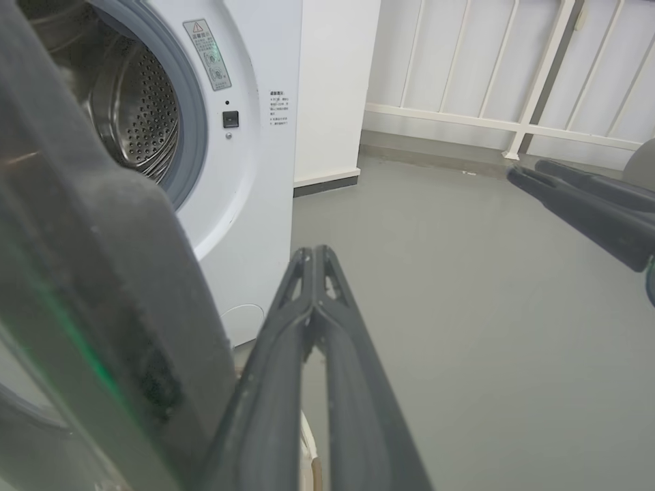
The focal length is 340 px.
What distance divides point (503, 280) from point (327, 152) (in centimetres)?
74.6

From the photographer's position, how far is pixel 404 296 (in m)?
0.89

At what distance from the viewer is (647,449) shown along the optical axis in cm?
60.5

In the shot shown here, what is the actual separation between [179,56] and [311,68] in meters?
0.76

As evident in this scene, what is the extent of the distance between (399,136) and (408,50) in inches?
16.61

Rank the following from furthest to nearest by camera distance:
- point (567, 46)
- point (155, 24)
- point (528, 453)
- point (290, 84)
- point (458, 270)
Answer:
1. point (567, 46)
2. point (458, 270)
3. point (528, 453)
4. point (290, 84)
5. point (155, 24)

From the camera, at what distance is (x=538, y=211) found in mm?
1351

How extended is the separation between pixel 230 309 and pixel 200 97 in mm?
370

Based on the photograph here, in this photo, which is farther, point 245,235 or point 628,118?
point 628,118

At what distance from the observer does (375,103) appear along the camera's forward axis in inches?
68.78

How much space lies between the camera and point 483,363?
739 millimetres

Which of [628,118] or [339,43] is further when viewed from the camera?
[628,118]

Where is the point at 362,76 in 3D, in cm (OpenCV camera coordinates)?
(12.4, -60.2, 116.6)

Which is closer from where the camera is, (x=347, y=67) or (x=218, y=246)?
(x=218, y=246)

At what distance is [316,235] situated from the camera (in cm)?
108.0

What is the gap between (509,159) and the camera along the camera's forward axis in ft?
5.23

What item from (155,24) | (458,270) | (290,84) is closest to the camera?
(155,24)

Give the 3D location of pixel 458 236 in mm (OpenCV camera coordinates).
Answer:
(447, -33, 1158)

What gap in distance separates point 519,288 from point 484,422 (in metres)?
0.46

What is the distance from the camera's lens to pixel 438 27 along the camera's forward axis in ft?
4.74

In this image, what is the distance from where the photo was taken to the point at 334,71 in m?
1.11

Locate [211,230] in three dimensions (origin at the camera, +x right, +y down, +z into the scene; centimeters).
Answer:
(-18.3, -2.5, 52.4)

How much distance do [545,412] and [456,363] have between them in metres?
0.18
